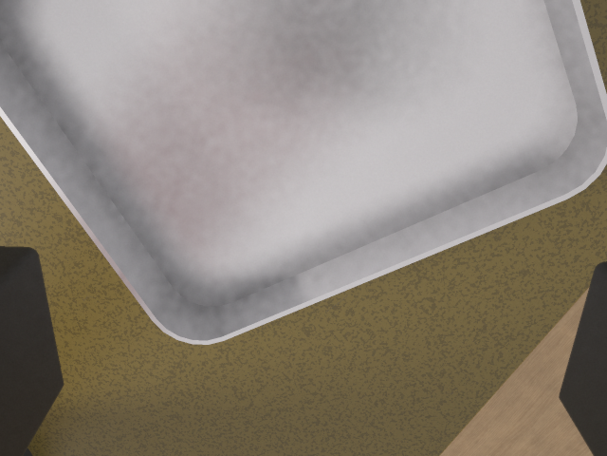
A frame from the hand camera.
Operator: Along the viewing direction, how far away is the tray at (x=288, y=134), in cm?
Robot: 21.3
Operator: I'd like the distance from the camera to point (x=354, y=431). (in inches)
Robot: 11.1
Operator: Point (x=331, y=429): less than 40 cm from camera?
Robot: yes
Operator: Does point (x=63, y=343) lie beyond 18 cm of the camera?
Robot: yes
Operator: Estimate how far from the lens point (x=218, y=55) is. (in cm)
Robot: 20.1
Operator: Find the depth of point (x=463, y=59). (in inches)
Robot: 7.8
